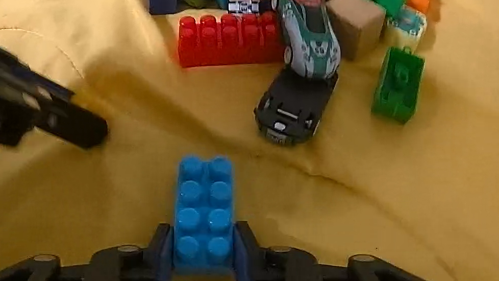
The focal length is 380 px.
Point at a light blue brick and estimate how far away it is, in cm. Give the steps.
Pixel: (203, 210)
Endpoints: (174, 214), (233, 215)
Size in pixels = √((233 − 174)² + (215 − 214)²) = 59 px
Actual size ≈ 2.1 cm
Distance = focal length × actual size / size in pixels = 380 × 2.1 / 59 = 13.5 cm
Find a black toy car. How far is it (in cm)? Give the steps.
Pixel: (291, 108)
Endpoints: (266, 91), (321, 115)
Size in pixels = √((321 − 266)² + (115 − 91)²) = 60 px
Actual size ≈ 3.0 cm
Distance = focal length × actual size / size in pixels = 380 × 3.0 / 60 = 19.0 cm
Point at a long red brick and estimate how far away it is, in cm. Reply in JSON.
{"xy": [230, 40], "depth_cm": 21.1}
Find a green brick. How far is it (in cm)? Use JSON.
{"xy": [397, 85], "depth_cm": 18.0}
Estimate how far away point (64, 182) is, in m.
0.186
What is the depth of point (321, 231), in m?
0.158
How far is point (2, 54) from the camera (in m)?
0.167
